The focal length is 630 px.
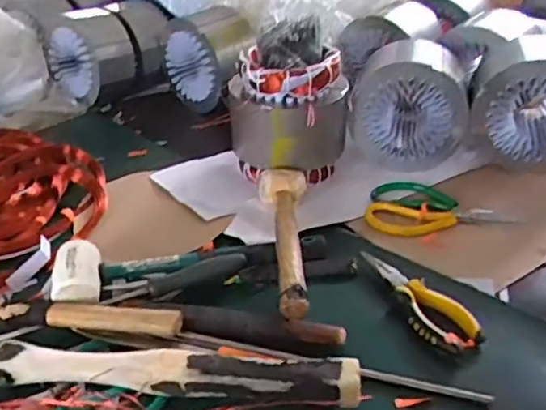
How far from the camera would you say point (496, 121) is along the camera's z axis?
82.8 cm

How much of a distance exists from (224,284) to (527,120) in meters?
0.499

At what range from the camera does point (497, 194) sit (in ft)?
2.749

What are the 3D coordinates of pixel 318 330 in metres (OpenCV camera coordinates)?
(0.042, 0.118, 0.587)

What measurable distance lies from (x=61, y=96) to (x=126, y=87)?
11.0 centimetres

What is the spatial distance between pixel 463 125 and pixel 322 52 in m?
0.215

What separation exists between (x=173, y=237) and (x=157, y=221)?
0.044 metres

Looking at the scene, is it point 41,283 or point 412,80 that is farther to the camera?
point 412,80

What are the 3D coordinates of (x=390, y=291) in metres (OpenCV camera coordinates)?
(0.120, 0.088, 0.641)

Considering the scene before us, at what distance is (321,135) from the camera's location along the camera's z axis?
2.748 ft

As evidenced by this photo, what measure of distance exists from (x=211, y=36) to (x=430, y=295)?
567mm

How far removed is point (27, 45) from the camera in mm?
1031

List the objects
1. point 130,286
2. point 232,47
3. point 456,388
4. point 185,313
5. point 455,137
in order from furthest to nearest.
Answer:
point 232,47 > point 455,137 > point 130,286 > point 185,313 > point 456,388

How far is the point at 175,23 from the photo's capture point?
104.1 cm

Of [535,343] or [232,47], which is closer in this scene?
[535,343]

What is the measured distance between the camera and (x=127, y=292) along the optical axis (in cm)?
66.5

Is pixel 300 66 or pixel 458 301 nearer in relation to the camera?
pixel 458 301

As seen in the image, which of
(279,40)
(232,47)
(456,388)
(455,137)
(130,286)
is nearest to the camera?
(456,388)

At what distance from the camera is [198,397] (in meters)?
0.534

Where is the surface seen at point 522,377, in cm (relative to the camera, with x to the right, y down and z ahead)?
(21.8, 15.0, 54.7)

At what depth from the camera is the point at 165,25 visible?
105.3 cm

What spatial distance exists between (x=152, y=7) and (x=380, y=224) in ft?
1.938

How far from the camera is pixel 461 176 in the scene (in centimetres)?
87.6
